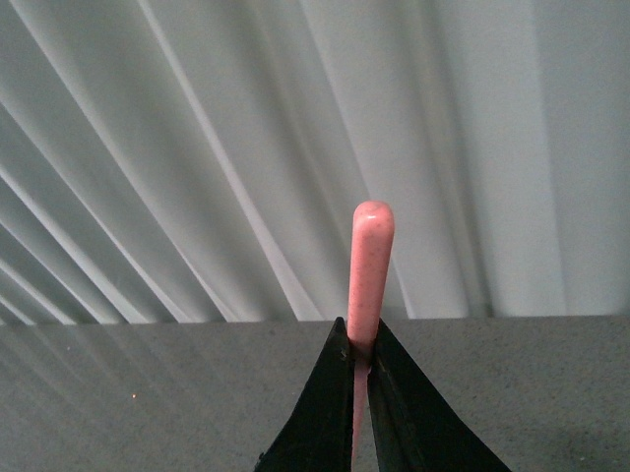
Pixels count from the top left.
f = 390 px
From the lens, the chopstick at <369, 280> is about 7.9 cm away.
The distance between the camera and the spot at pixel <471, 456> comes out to 5.8 cm.
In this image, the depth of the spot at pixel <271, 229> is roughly 53.4 cm.
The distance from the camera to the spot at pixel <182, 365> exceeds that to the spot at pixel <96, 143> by 14.8 cm.
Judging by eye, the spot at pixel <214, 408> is 57.4 cm from the camera.
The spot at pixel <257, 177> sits 48.7 cm from the camera.
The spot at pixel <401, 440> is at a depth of 6.4 cm.
